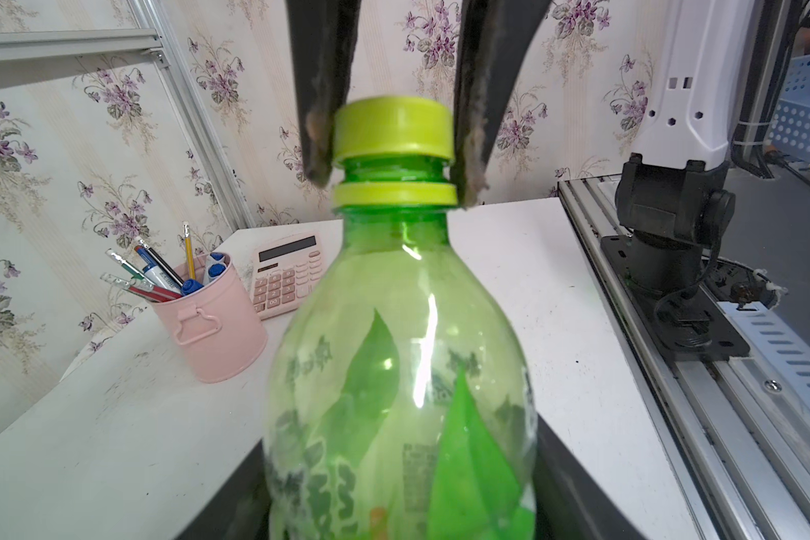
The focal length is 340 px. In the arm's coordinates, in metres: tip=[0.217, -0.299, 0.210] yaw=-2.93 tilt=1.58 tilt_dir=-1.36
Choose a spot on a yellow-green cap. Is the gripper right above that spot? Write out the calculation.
Yellow-green cap: pixel (393, 131)
Spot straight below the gripper: (411, 424)
Gap right in the picture ≈ 0.011 m (measured parallel to the ground, though from here the point appears left of the landing spot)
Gap up in the picture ≈ 0.010 m
Picture right, in the arm's axes = (cos(yaw), sin(yaw)) = (cos(-2.93), sin(-2.93)) = (-0.978, -0.210)
Picture up, in the arm's axes = (-sin(yaw), cos(yaw)) = (0.210, -0.978)
Move = gap right × picture right + gap up × picture up = 0.011 × (-0.978, -0.210) + 0.010 × (0.210, -0.978) = (-0.009, -0.012) m
New position = tip + move = (0.217, -0.299) + (-0.009, -0.012) = (0.208, -0.311) m
Distance to move = √((-0.009)² + (-0.012)²) = 0.015 m
Lined up (within 0.02 m)? 0.015 < 0.02, so yes
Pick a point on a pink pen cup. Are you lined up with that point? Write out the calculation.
Pink pen cup: pixel (212, 321)
Spot straight below the gripper: (411, 424)
Gap right in the picture ≈ -0.244 m
Gap up in the picture ≈ 0.235 m
Picture right, in the arm's axes = (cos(yaw), sin(yaw)) = (cos(-2.93), sin(-2.93)) = (-0.978, -0.210)
Picture up, in the arm's axes = (-sin(yaw), cos(yaw)) = (0.210, -0.978)
Move = gap right × picture right + gap up × picture up = -0.244 × (-0.978, -0.210) + 0.235 × (0.210, -0.978) = (0.288, -0.179) m
New position = tip + move = (0.217, -0.299) + (0.288, -0.179) = (0.505, -0.478) m
Distance to move = √(0.288² + (-0.179)²) = 0.339 m
Lined up (within 0.02 m)? 0.339 ≥ 0.02, so no
